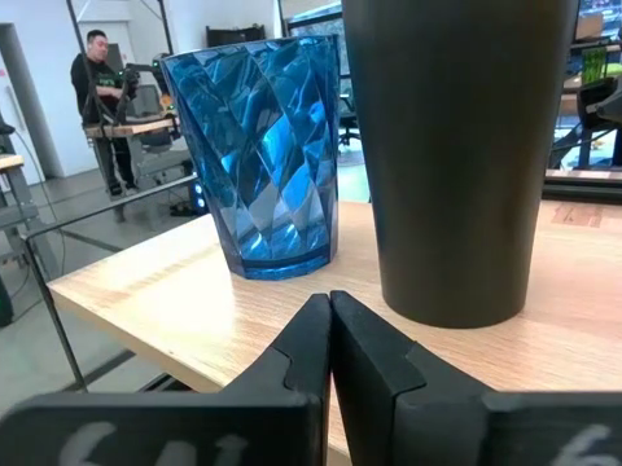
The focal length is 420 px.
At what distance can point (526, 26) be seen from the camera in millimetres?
121

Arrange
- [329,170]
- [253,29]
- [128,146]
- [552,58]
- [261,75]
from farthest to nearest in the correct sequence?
[253,29], [128,146], [329,170], [261,75], [552,58]

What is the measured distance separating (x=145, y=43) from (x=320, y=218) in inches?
204.14

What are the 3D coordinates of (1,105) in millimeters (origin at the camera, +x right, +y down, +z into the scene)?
(-3235, -1336, 4181)

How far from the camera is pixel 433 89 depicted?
0.428 feet

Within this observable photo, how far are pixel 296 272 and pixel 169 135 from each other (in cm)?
354.3

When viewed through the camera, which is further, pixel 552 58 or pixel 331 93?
pixel 331 93

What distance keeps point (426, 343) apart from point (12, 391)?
7.013 ft

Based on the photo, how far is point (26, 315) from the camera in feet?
7.59

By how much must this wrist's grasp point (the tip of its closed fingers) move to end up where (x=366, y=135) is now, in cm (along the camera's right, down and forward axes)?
(1.6, -5.6, 4.7)

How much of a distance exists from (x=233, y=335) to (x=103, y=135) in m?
3.37

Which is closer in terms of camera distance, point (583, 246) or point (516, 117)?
point (516, 117)

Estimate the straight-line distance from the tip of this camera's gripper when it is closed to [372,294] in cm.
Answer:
9.9

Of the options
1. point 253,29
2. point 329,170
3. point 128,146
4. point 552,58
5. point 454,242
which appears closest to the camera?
point 552,58

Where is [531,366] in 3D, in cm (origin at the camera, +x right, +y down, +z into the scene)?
(7.6, 4.6, 14.8)

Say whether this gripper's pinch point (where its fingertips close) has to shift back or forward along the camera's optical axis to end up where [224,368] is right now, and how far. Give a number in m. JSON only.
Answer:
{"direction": "forward", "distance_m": 0.054}

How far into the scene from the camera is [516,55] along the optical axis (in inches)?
4.90

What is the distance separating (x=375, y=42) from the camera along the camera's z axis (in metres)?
0.13

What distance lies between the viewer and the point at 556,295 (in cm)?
18.9

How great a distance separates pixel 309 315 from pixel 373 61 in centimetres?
8.9

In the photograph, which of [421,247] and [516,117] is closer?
[516,117]

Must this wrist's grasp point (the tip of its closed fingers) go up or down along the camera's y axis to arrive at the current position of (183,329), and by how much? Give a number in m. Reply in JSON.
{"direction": "down", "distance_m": 0.025}

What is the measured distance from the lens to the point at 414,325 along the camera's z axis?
6.98 inches

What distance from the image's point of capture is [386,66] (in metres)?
0.14

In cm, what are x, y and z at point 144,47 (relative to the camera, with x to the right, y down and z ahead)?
(-186.5, -207.7, 458.0)

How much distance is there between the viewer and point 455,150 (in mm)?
138

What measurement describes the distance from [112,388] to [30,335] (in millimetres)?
843
